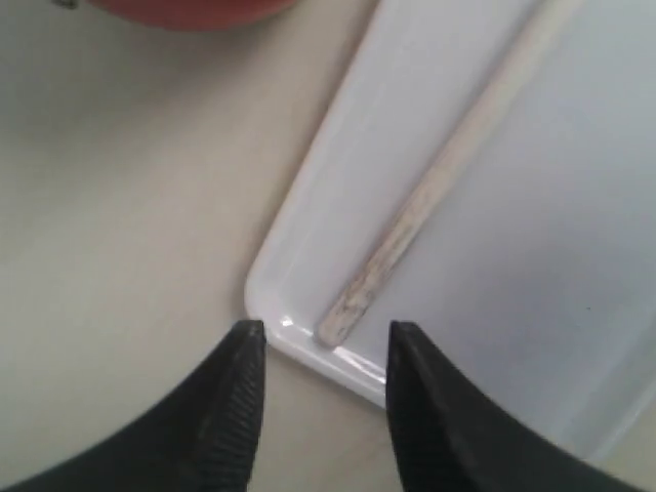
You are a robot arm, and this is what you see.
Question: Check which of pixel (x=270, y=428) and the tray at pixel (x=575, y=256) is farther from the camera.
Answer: pixel (x=270, y=428)

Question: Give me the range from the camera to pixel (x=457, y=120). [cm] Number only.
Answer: 23.0

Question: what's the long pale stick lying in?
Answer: it's lying in a shallow white tray.

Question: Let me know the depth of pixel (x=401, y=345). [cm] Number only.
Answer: 10.3

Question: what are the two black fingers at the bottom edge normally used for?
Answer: they're normally used for gripping and picking things up.

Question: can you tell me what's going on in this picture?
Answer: a white tray with a long, pale, worn-looking stick in it sits on a beige surface. part of a rounded red object shows at the top left, and two black gripper fingers reach in from the bottom.

